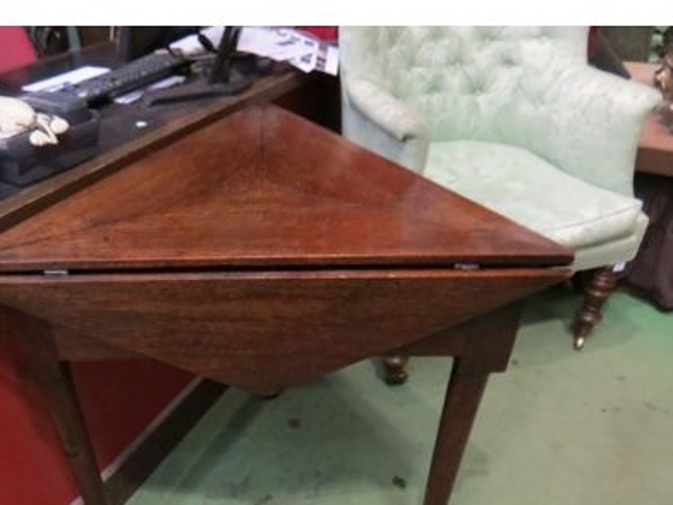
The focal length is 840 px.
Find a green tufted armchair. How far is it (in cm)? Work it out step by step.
Pixel: (509, 131)
Edges: (344, 28), (646, 217)
Size in the image = sqrt((646 - 344)**2 + (217 - 28)**2) = 356 px
Actual size ~ 84.4 cm
Distance from the camera = focal length * actual size / size in the image = 840 * 84.4 / 356 = 199.1 cm
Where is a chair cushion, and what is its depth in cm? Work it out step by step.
Pixel: (533, 193)
Edges: (428, 153), (641, 229)
Size in the image = sqrt((641 - 428)**2 + (229 - 153)**2) = 226 px
Actual size ~ 50.9 cm
Distance from the camera = focal length * actual size / size in the image = 840 * 50.9 / 226 = 189.2 cm
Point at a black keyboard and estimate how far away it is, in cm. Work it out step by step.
Pixel: (127, 78)
Edges: (62, 91), (184, 59)
Size in the image = sqrt((184 - 62)**2 + (91 - 59)**2) = 126 px
Actual size ~ 25.7 cm
Distance from the camera = focal length * actual size / size in the image = 840 * 25.7 / 126 = 171.3 cm
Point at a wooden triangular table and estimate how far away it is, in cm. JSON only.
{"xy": [266, 277], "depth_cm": 116.6}
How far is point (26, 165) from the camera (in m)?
1.33
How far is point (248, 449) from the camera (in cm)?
186.7
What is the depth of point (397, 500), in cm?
174.5
